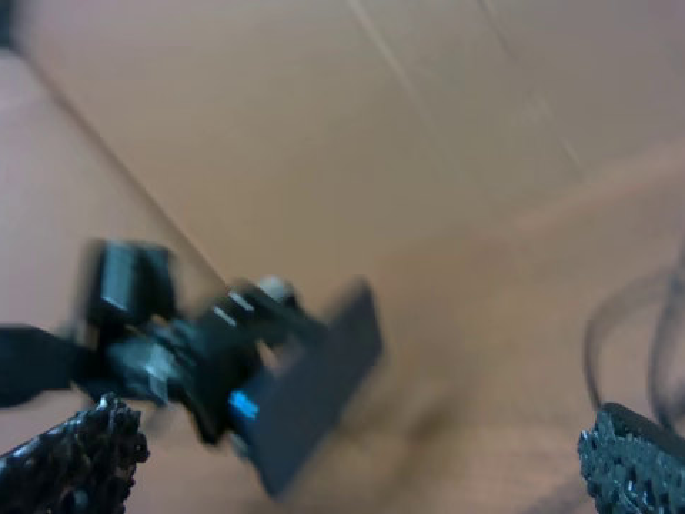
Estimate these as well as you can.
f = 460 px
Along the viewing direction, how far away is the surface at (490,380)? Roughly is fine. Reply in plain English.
Estimated at 39 centimeters.
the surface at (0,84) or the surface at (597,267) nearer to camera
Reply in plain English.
The surface at (597,267) is closest.
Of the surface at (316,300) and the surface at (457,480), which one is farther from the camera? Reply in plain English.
The farther one is the surface at (316,300).
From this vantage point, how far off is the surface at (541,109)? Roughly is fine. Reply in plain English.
It's 55 centimeters away.
